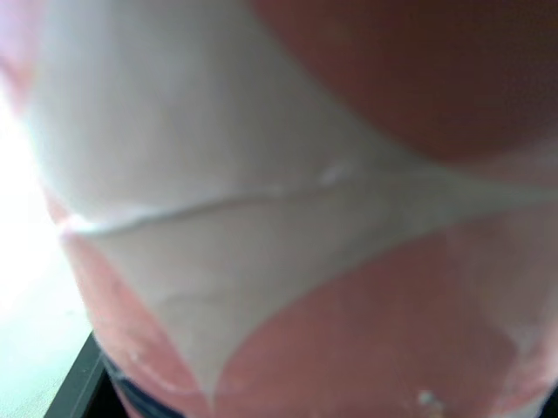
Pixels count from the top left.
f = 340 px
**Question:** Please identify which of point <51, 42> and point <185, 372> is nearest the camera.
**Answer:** point <185, 372>

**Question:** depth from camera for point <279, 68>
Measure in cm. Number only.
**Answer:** 12.2

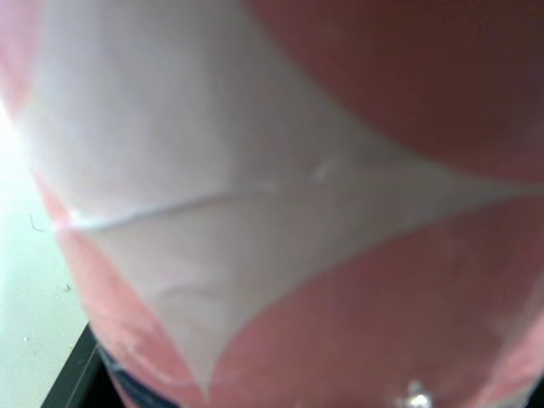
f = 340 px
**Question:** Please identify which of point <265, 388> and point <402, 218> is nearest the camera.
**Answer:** point <265, 388>

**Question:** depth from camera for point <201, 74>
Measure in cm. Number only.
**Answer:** 11.6

